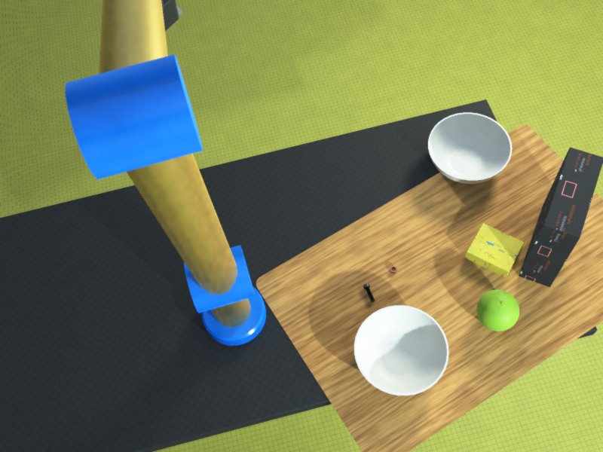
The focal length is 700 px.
checking depth order, the surface at (176, 367) or the surface at (253, 146) nearer the camera? Use a full sentence.
Checking the surface at (176, 367) against the surface at (253, 146), the one with less depth is the surface at (176, 367).

The surface at (377, 221) or the surface at (406, 393): which one is nearer the camera? Use a full sentence.
Looking at the surface at (377, 221) and the surface at (406, 393), what sits nearer the lens is the surface at (406, 393).

The bowl at (401, 350) is how far from the camera? Use a full sentence.
The range from the camera to the bowl at (401, 350) is 1.28 metres.

what is distance of the surface at (477, 381) to the camera
Use a full sentence.
In this image, the depth of the surface at (477, 381) is roughly 1.24 metres.

Checking: how far is the box at (561, 217) from my camera right now? Use a full sentence.
Measured from the camera, the box at (561, 217) is 1.16 metres away.

